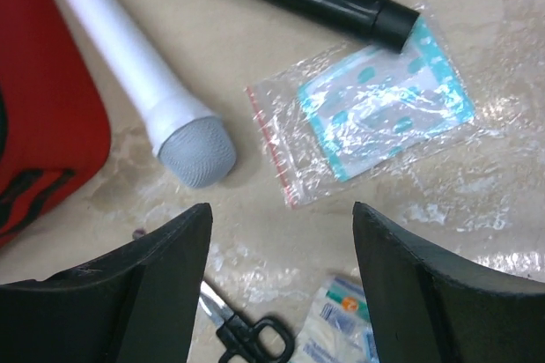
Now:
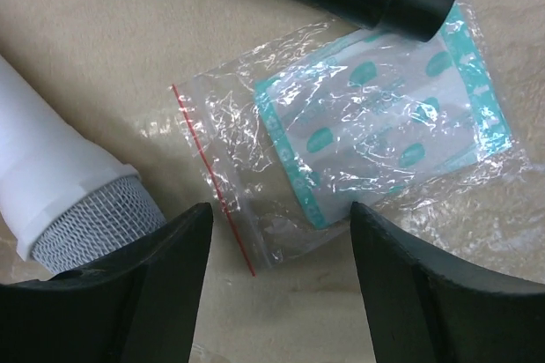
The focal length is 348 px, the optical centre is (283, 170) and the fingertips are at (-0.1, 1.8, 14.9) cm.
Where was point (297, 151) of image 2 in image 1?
[325, 127]
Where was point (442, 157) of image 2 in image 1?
[422, 126]
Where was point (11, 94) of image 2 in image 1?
[159, 68]
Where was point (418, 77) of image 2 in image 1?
[403, 74]
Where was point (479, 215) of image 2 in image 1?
[447, 165]
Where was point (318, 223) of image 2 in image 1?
[341, 176]
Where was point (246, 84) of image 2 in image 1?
[292, 85]
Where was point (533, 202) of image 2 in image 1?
[487, 157]
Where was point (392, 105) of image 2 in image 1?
[386, 93]
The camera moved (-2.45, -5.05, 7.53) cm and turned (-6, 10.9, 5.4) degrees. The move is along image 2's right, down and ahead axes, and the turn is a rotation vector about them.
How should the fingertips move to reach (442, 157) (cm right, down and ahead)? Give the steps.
Same point in image 1: (422, 126)
Lens distortion: small
Corrected for the turn = (422, 126) rotated by (6, -10.9, -5.4) degrees = (346, 82)
Disparity in x = 346 - 442 = -96 px
Pixels from centre = 346 - 283 = 63 px
Depth = (focal length × move right - pixels from centre × move ahead) / disparity = (348 × (-2.45) - 63 × 7.53) / (-96) = (-852.6 - 474.39) / (-96) = -1326.99 / (-96) = 13.8 cm
Right of the camera = (x - centre x) × depth / focal length = (442 - 283) × 13.8 / 348 = 6.3 cm
Down from the camera = (y - centre y) × depth / focal length = (157 - 170) × 13.8 / 348 = -0.5 cm
Offset = (right, down, depth) - fingertips = (6.3, -0.5, 13.8) - (-0.1, 1.8, 14.9) = (6.4, -2.3, -1.1) cm
Between the fingers? no
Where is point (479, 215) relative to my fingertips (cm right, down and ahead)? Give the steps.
Same point in image 1: (447, 165)
Lens distortion: small
Corrected for the turn = (447, 165) rotated by (6, -10.9, -5.4) degrees = (370, 118)
Disparity in x = 370 - 479 = -109 px
Pixels from centre = 370 - 283 = 87 px
Depth = (focal length × move right - pixels from centre × move ahead) / disparity = (348 × (-2.45) - 87 × 7.53) / (-109) = (-852.6 - 655.11) / (-109) = -1507.71 / (-109) = 13.8 cm
Right of the camera = (x - centre x) × depth / focal length = (479 - 283) × 13.8 / 348 = 7.8 cm
Down from the camera = (y - centre y) × depth / focal length = (215 - 170) × 13.8 / 348 = 1.8 cm
Offset = (right, down, depth) - fingertips = (7.8, 1.8, 13.8) - (-0.1, 1.8, 14.9) = (7.9, 0.0, -1.1) cm
Between the fingers? no
